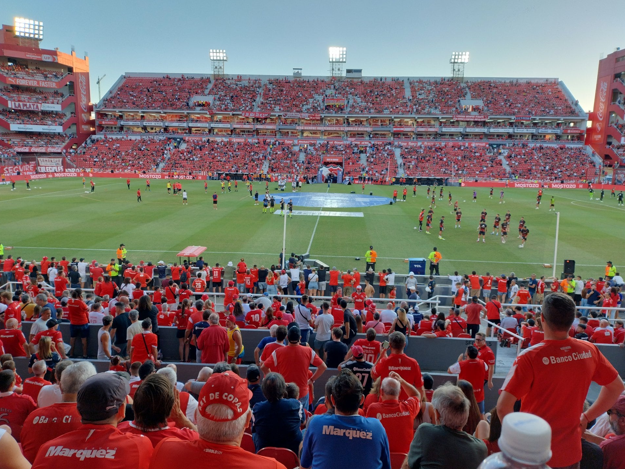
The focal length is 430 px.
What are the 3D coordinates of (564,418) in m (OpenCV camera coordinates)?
(1.80, 1.31, 3.05)

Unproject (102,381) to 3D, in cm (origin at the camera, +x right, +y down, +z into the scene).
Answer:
(-133, 93, 272)

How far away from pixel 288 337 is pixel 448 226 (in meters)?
27.7

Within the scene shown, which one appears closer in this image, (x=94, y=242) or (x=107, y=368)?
(x=107, y=368)

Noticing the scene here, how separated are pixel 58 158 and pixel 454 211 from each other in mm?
64161

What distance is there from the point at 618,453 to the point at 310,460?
2.41m

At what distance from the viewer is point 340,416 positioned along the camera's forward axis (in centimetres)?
338

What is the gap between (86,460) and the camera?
2.45m

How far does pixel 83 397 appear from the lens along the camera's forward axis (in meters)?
2.65

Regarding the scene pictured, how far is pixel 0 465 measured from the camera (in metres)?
2.73

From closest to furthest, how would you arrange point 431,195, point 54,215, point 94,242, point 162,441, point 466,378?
point 162,441
point 466,378
point 94,242
point 54,215
point 431,195

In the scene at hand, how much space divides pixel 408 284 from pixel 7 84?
84.4 meters

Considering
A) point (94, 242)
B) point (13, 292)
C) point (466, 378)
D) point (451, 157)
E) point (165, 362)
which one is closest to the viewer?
point (466, 378)

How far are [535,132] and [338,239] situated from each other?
225 ft

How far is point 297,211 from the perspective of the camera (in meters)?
37.3

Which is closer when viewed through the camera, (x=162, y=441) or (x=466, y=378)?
(x=162, y=441)

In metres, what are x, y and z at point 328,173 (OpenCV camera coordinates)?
(2.39, -9.24, 64.68)

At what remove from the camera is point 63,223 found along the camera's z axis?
98.1 feet

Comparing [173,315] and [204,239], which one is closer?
[173,315]

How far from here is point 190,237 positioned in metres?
26.5

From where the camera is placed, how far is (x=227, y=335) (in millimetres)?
8003

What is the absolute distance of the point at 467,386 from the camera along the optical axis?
467 cm

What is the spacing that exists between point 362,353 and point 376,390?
3.51ft
